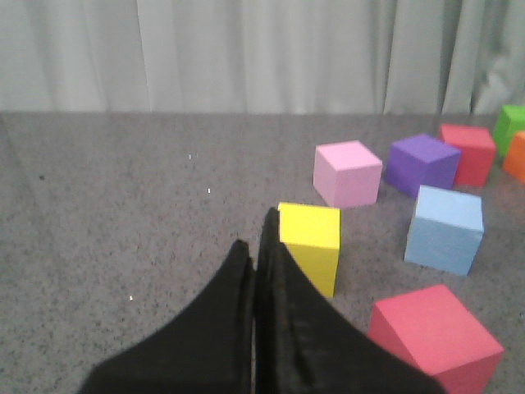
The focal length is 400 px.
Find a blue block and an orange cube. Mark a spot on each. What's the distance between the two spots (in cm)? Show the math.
Blue block: at (445, 233), depth ≈ 38.4 cm
Orange cube: at (513, 159), depth ≈ 55.5 cm
Gap in the image plane ≈ 18.6 cm
Depth gap = 55.5 - 38.4 = 17.1 cm
Straight-line distance = √(gap in the image plane² + depth gap²) = √(18.6² + 17.1²) = 25.3 cm
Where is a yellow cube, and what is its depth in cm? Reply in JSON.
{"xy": [308, 227], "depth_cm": 36.7}
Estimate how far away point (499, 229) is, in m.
0.463
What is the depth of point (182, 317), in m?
0.076
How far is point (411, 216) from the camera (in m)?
0.482
